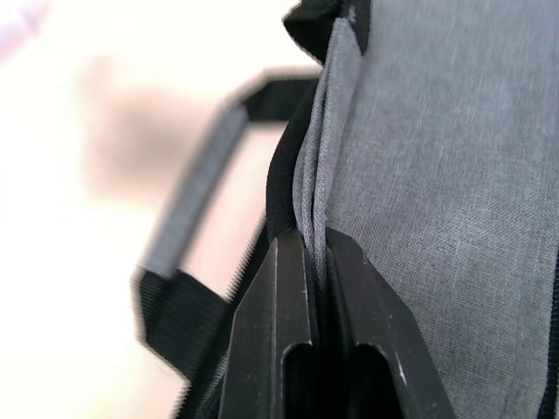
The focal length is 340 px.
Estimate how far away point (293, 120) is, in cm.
10.5
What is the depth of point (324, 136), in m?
0.096
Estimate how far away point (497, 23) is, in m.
0.124
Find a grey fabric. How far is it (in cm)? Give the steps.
Position in the image: (173, 237)
Opposite edges: (156, 272), (236, 107)
Size in pixels = √((236 - 156)² + (272 - 107)²) = 183 px
Actual size ≈ 8.7 cm
Distance from the camera = focal length × actual size / size in pixels = 340 × 8.7 / 183 = 16.2 cm
